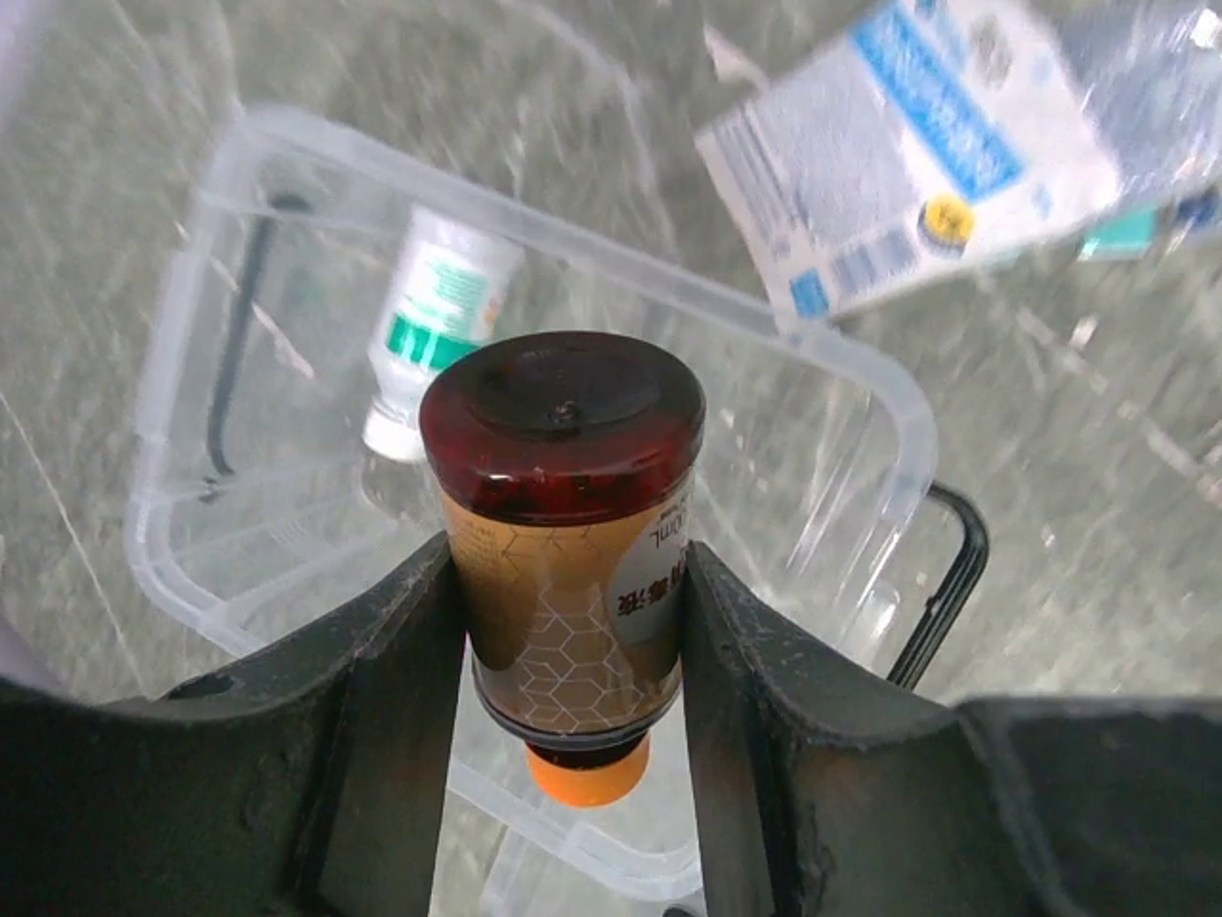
Q: In a coordinate system for this image where y increases upward, would the orange cap @ (x=604, y=784) get a lower y value than the brown bottle @ (x=562, y=438)?
A: yes
Q: If the only one of the white bottle @ (x=455, y=272) and the brown bottle @ (x=562, y=438) left unmoved is the one nearest the lens, is the brown bottle @ (x=562, y=438) left unmoved?
A: yes
Q: Treated as a south-up map, would the orange cap @ (x=604, y=784) lie to the north of the brown bottle @ (x=562, y=438)?
A: yes
Q: At a constant speed, which of the white bottle @ (x=455, y=272) or the brown bottle @ (x=562, y=438) would the camera reach later if heading straight for it?
A: the white bottle
